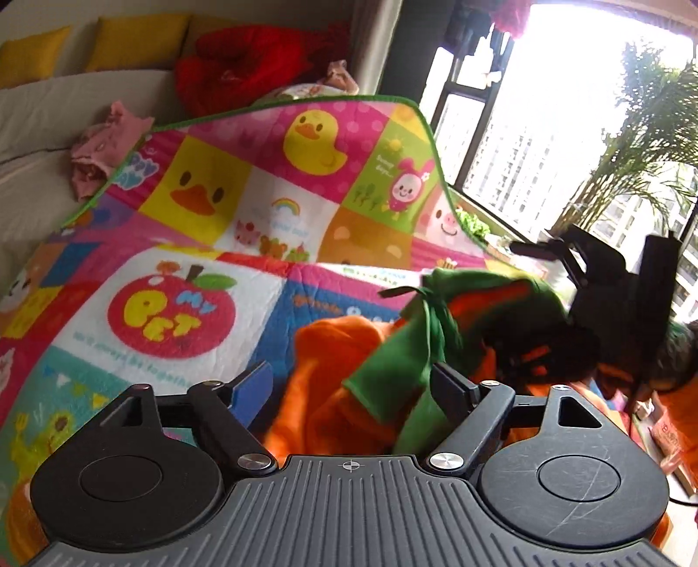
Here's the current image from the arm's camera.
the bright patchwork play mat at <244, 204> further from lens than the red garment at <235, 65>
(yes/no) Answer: No
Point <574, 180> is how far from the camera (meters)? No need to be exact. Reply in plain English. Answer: Point <574, 180> has a depth from the camera of 1.86 meters.
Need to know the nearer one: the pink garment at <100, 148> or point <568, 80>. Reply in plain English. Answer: Between the pink garment at <100, 148> and point <568, 80>, the one closer to the camera is the pink garment at <100, 148>.
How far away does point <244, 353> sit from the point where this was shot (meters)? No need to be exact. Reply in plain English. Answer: From the lens, point <244, 353> is about 0.27 meters away.
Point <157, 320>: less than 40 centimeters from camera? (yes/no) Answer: Yes
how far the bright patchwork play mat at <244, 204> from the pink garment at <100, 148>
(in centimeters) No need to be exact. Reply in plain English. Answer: The bright patchwork play mat at <244, 204> and the pink garment at <100, 148> sit about 49 centimeters from each other.
